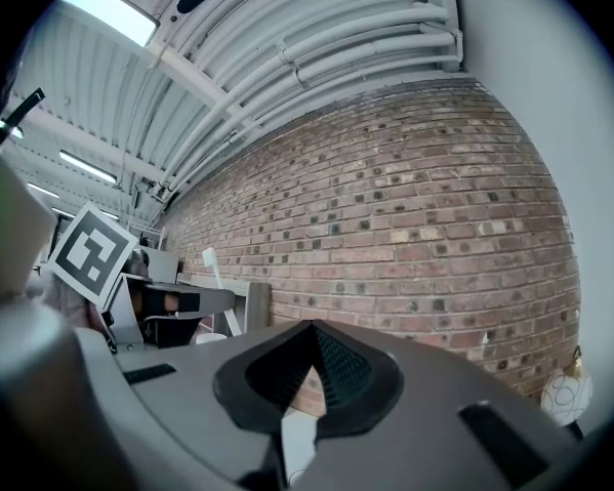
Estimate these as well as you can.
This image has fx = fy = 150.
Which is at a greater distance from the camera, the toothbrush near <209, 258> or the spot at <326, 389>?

the toothbrush near <209, 258>

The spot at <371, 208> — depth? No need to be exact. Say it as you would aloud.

fifty-seven centimetres

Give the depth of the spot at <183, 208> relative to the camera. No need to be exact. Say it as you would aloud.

one hundred eighty-three centimetres

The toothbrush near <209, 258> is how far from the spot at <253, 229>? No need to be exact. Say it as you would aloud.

seventy-three centimetres

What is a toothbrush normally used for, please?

Cleaning teeth

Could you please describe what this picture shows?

A wide-angle view past a gripper with black fingers shows a brick wall, a white ceiling with pipes and lights, and a black-and-white square marker on the left.

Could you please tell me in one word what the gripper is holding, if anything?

Nothing

